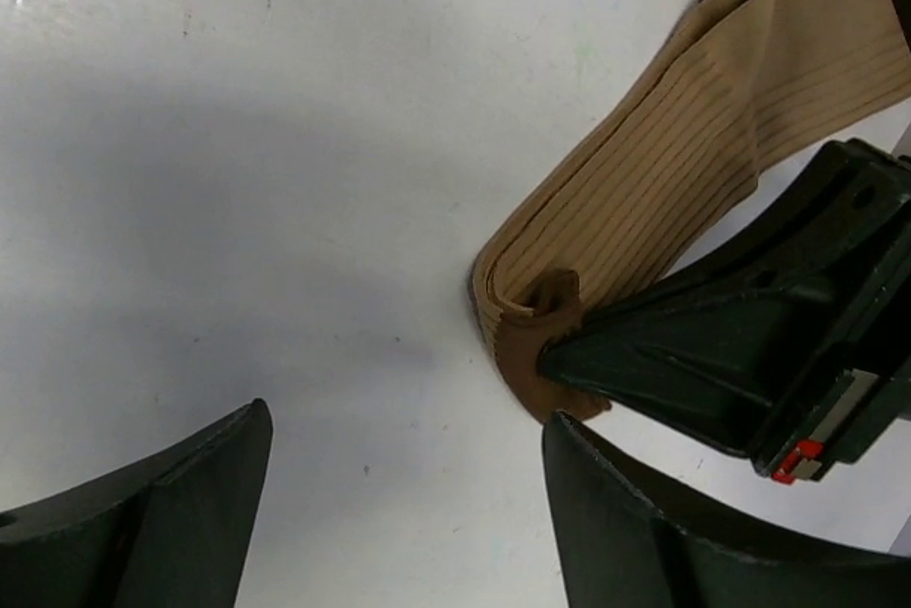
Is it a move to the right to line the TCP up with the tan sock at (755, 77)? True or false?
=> true
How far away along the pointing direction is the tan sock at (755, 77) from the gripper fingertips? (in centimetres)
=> 15.5 centimetres
